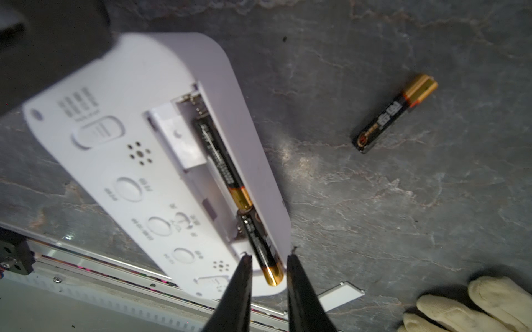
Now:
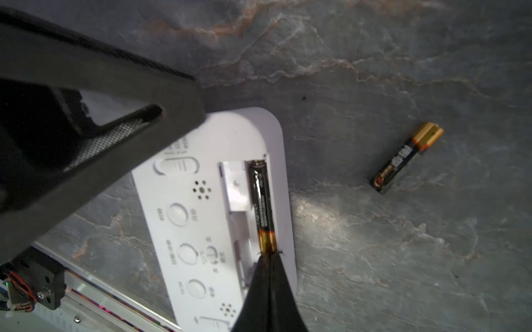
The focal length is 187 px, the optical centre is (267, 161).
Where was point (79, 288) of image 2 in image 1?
[49, 253]
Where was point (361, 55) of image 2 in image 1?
out of view
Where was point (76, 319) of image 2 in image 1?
[56, 279]
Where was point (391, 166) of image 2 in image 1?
[377, 124]
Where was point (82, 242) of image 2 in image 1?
[36, 212]
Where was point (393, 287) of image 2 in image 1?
[361, 232]
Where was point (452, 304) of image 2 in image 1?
[408, 241]
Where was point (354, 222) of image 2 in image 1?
[332, 180]
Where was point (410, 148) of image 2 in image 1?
[399, 105]
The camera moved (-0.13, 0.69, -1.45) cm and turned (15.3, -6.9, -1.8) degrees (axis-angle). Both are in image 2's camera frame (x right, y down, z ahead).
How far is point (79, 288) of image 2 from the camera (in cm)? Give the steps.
In image 1: (49, 253)
Lens distortion: small, but non-square pixels can throw off triangulation
Estimated depth ≈ 22.7 cm
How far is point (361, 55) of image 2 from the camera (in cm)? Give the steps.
In image 1: out of view, so can't triangulate
Estimated depth ≈ 10.2 cm
